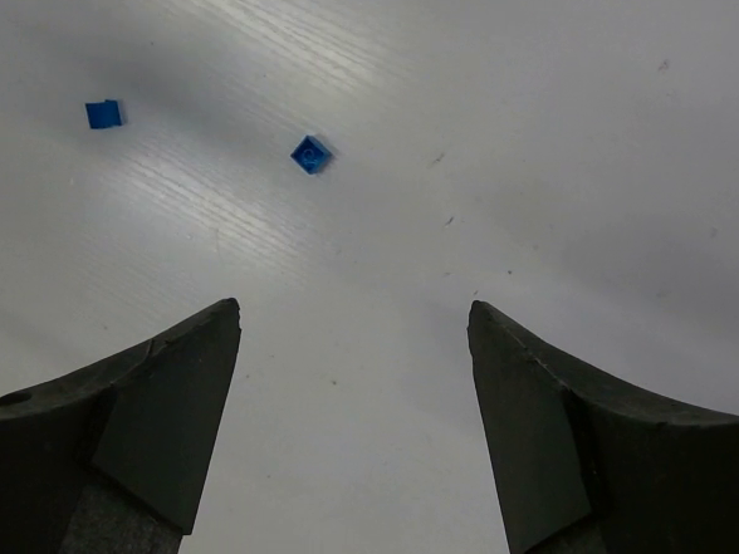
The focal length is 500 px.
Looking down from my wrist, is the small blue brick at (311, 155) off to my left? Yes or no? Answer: yes
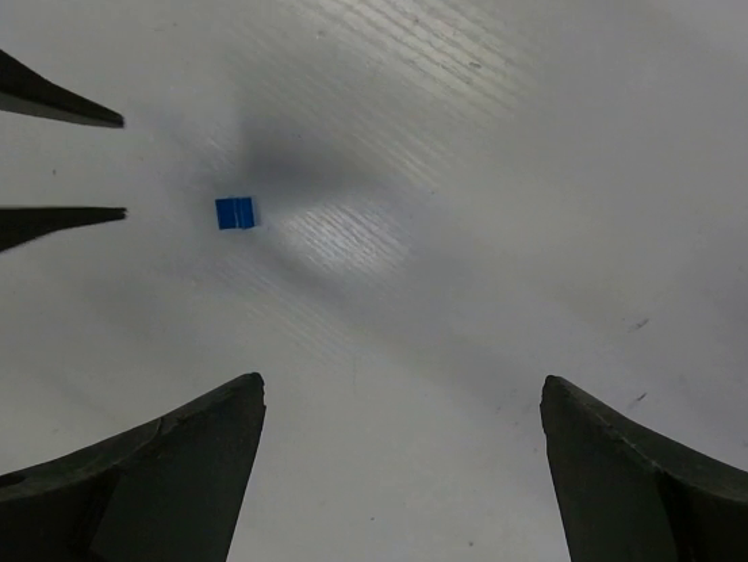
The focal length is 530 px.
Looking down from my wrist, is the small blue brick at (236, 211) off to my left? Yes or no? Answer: yes
